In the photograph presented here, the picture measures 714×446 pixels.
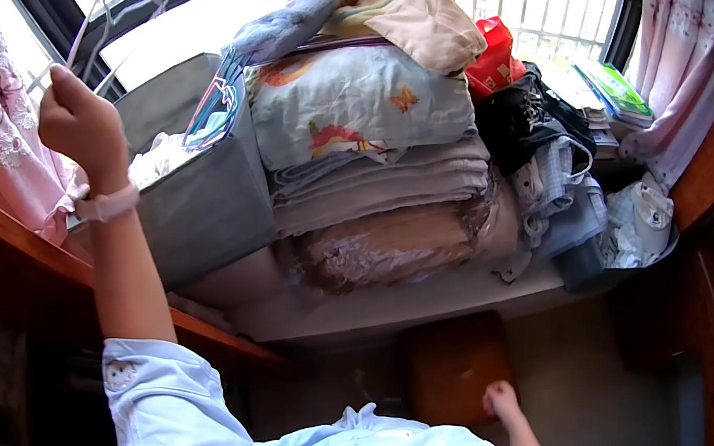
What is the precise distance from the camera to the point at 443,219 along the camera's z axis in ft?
2.338

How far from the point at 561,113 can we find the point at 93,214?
3.430ft

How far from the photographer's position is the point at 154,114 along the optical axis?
2.301ft

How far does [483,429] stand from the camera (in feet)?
2.802

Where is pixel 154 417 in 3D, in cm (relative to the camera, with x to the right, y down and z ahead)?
(-16.3, 15.1, 18.0)

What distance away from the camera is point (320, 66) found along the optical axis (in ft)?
1.803

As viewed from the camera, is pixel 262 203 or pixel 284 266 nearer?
pixel 262 203

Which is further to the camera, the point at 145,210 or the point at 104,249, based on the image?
the point at 145,210

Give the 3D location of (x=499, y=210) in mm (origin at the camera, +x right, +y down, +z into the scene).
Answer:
(350, -39, 728)

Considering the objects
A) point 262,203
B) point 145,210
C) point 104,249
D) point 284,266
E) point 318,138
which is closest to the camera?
point 104,249

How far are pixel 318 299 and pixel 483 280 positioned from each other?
18.90 inches

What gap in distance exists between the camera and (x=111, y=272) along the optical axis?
0.707ft

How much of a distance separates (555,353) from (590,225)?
2.804 ft

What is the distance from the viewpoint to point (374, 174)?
690 millimetres

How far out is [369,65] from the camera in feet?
1.795

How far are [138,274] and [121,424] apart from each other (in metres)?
0.140

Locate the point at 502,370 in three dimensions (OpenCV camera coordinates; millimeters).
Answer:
(530, 499, 958)

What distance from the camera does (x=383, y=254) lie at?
28.05 inches

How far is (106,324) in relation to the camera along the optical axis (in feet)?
0.705

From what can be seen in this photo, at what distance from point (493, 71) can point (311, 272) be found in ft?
2.313

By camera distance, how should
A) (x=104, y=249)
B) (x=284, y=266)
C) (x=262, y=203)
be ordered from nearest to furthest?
(x=104, y=249)
(x=262, y=203)
(x=284, y=266)

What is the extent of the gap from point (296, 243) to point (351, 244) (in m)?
0.135
